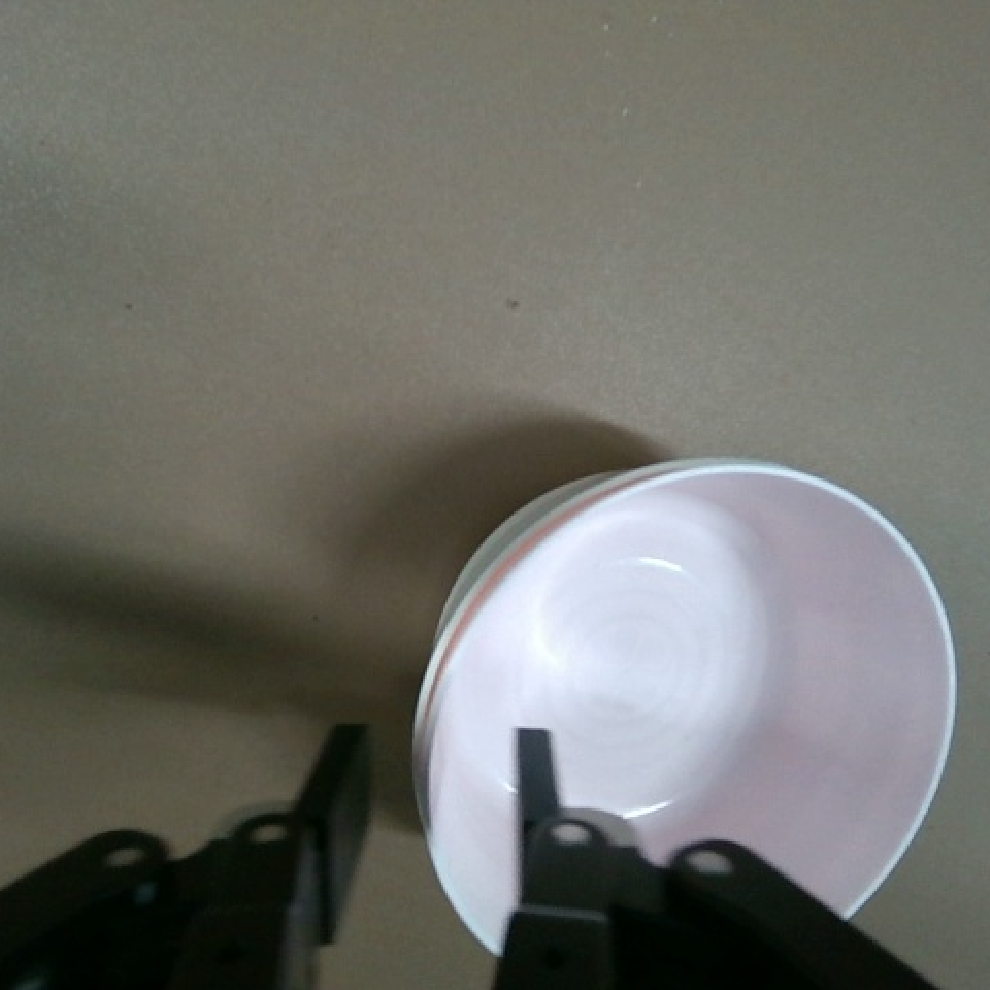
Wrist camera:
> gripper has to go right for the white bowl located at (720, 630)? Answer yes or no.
yes
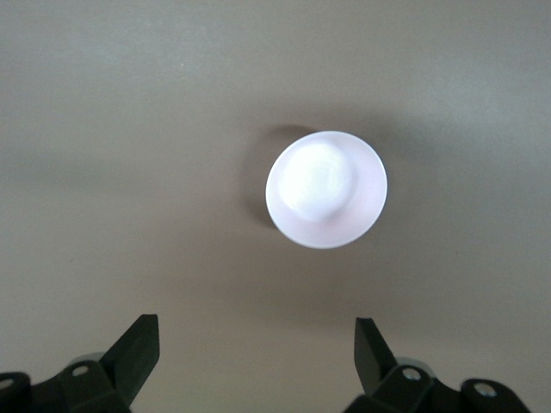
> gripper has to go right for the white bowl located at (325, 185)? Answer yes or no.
yes
